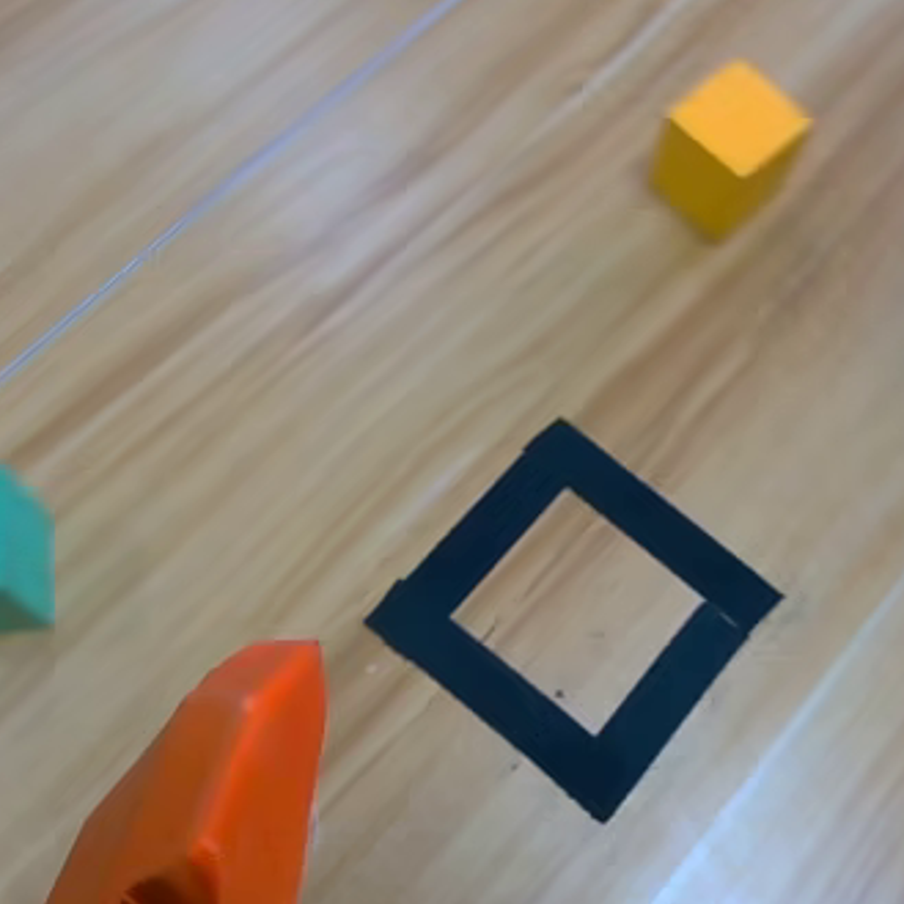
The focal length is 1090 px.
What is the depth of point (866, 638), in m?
0.373
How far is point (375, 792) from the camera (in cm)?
34.1
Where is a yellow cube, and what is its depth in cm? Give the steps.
Position in the image: (732, 136)
Opposite edges: (671, 204), (781, 93)
Size in the image = √((781 - 671)² + (204 - 93)²) = 156 px
Real size ≈ 5.5 cm
Depth = focal length · real size / size in the image = 1090 · 5.5 / 156 = 38.4 cm
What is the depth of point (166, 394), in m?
0.375
